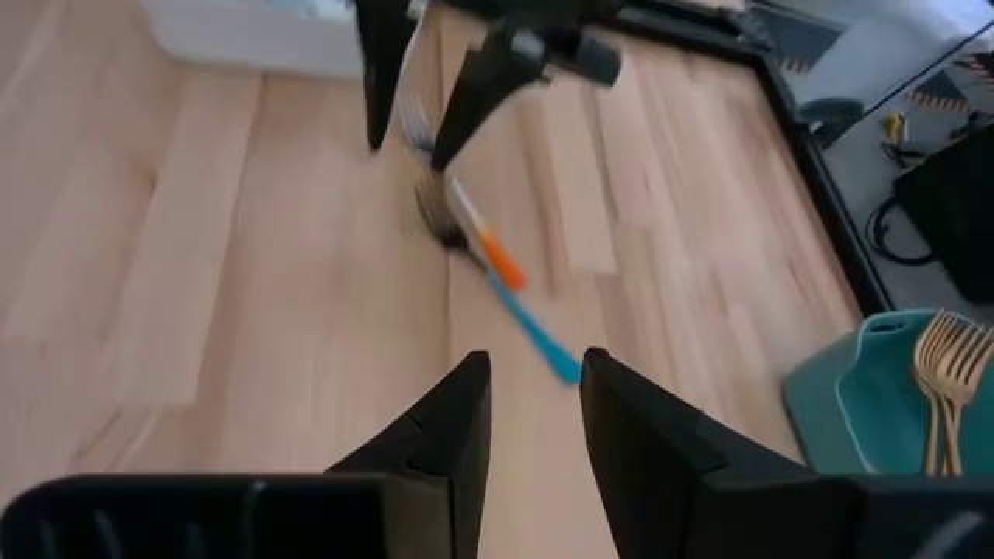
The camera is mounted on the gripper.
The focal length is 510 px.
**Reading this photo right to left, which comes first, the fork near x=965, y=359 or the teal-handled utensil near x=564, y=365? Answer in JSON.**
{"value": "the fork"}

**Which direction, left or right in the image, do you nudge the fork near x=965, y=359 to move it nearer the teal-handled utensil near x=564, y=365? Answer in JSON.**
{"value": "left"}

